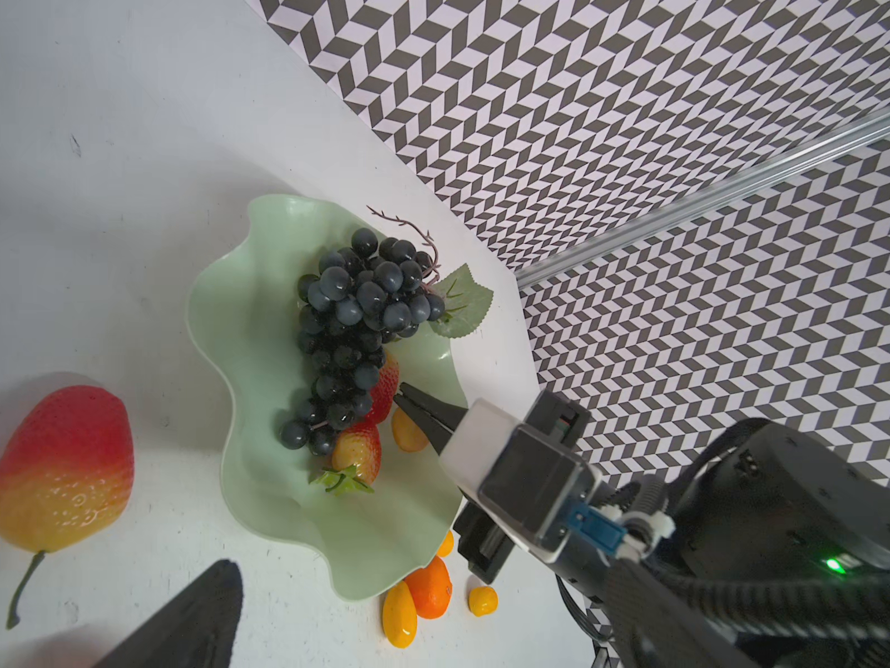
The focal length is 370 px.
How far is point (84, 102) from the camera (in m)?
0.190
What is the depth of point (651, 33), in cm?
42.2
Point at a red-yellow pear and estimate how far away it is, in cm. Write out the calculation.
Pixel: (58, 468)
Edges: (1, 454), (88, 537)
Span in the image = sqrt((88 - 1)^2 + (537 - 454)^2) = 120 px
Physical span ≈ 4.1 cm
Depth = focal length * physical span / span in the image = 370 * 4.1 / 120 = 12.6 cm
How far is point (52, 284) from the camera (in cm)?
16.0
